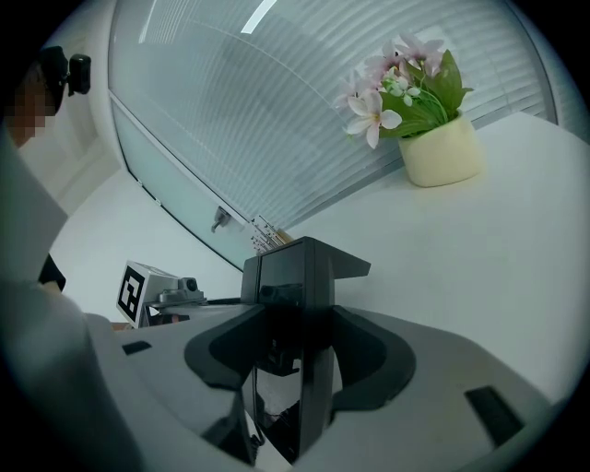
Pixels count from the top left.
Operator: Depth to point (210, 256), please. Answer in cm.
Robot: 132.3 centimetres
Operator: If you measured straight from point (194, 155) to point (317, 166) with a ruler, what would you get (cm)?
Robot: 52.3 centimetres
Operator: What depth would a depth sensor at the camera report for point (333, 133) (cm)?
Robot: 27.5 centimetres
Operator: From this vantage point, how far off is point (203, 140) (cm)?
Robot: 39.8 centimetres
